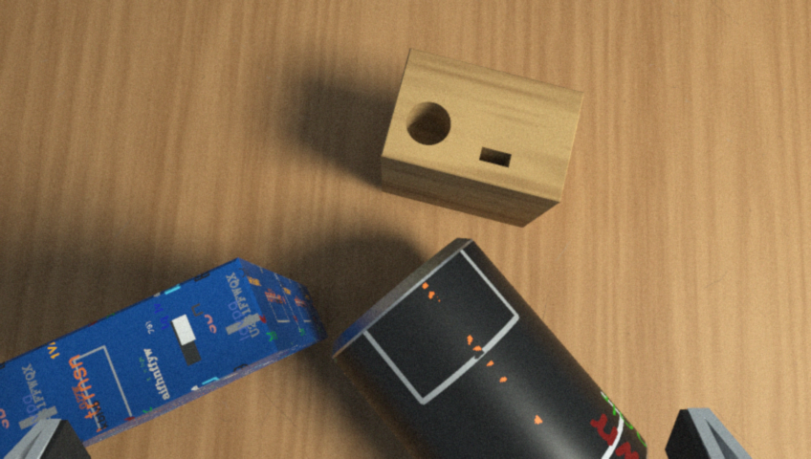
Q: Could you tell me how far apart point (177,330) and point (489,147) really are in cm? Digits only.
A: 13.1
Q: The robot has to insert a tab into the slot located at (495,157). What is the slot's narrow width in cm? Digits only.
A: 0.5
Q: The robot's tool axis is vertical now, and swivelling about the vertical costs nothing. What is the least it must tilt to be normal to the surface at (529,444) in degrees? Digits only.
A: 2
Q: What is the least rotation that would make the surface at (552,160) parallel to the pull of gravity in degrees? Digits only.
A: 90
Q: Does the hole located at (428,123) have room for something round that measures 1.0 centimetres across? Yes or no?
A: yes
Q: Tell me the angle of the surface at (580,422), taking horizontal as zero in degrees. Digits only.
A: 29
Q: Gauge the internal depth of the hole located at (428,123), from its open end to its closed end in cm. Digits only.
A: 2.0
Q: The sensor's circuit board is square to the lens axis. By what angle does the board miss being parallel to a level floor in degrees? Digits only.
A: 9
